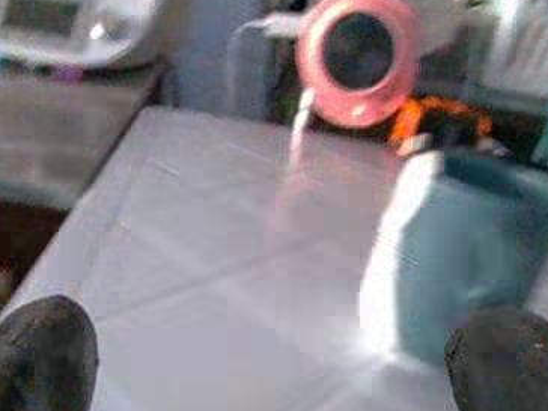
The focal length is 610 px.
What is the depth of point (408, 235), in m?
0.24
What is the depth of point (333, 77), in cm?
69.2
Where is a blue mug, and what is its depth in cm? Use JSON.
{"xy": [473, 220], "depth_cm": 22.8}
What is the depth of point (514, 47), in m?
0.70
